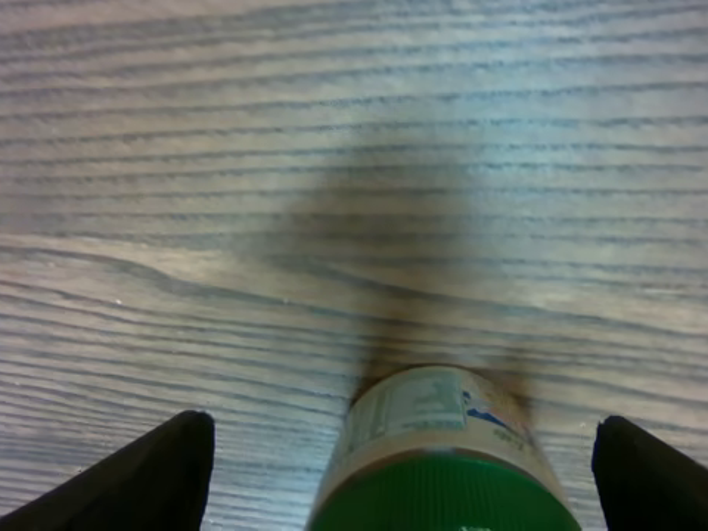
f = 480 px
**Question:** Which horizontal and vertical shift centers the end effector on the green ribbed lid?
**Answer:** right 0.6 centimetres / down 0.7 centimetres

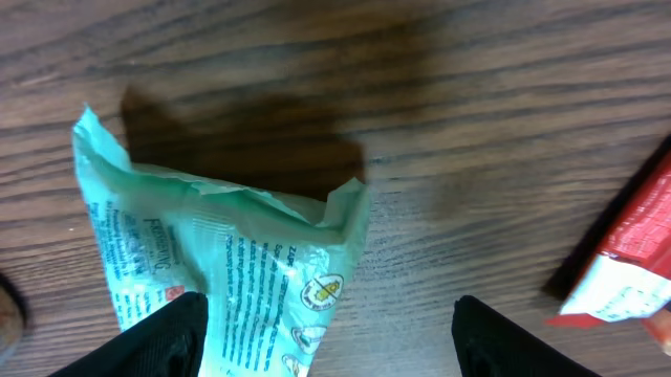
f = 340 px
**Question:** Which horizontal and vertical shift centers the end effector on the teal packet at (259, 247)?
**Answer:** left 1.8 centimetres / up 2.1 centimetres

